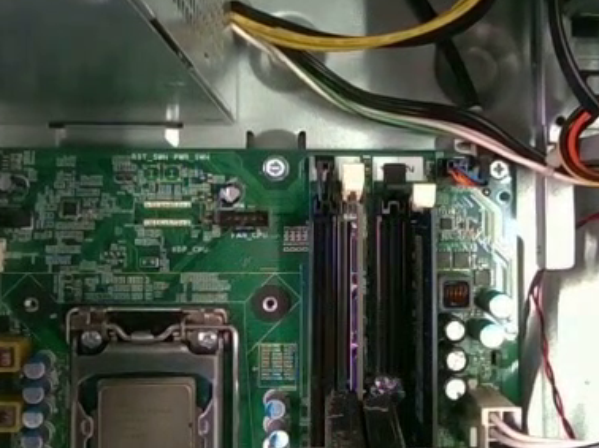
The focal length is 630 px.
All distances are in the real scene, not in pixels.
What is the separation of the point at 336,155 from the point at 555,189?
75mm

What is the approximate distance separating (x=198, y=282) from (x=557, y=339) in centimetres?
12.4

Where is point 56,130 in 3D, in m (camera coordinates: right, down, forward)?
(-0.079, -0.031, 0.206)

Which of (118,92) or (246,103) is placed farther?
(246,103)

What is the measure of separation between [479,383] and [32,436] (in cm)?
13.8

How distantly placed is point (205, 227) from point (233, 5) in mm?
70

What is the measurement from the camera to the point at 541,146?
0.21 meters

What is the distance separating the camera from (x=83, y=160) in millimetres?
202

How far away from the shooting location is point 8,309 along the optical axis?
20.3 cm

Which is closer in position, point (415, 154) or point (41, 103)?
point (41, 103)

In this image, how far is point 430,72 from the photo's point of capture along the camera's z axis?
0.21m

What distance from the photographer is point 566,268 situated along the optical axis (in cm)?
21.0

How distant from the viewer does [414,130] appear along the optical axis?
0.21m

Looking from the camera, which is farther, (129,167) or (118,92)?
(129,167)

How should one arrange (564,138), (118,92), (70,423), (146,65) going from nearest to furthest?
1. (146,65)
2. (118,92)
3. (564,138)
4. (70,423)

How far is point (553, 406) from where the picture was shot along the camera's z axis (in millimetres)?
217

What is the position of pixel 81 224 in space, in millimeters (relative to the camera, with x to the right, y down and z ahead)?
(-69, 0, 203)

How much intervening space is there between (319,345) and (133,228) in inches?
2.74

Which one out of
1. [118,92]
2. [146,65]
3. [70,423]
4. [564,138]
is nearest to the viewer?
[146,65]

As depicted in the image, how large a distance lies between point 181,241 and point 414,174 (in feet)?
0.25

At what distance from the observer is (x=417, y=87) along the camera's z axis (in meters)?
0.21

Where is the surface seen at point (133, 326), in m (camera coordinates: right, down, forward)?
(-0.052, 0.032, 0.202)

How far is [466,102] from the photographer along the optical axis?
21.0cm
